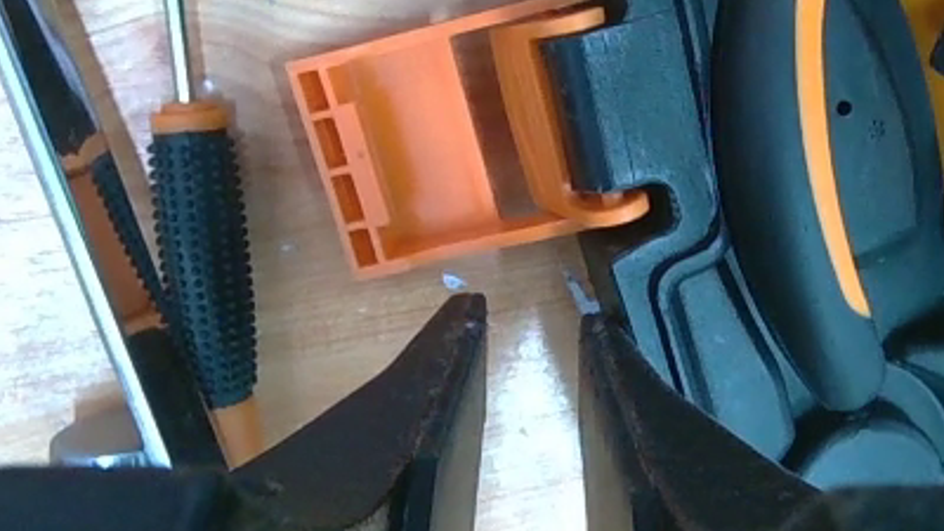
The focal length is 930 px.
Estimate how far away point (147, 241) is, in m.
0.139
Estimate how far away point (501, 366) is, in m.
0.165
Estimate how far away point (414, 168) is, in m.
0.145
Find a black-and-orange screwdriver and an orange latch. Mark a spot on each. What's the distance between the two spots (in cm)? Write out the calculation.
Black-and-orange screwdriver: pixel (197, 166), depth ≈ 13.4 cm
Orange latch: pixel (416, 161), depth ≈ 14.5 cm
Offset across the image ≈ 3.1 cm
Depth offset = 14.5 - 13.4 = 1.1 cm
Straight-line distance = sqrt(offset across the image^2 + depth offset^2) = sqrt(3.1^2 + 1.1^2) = 3.3 cm
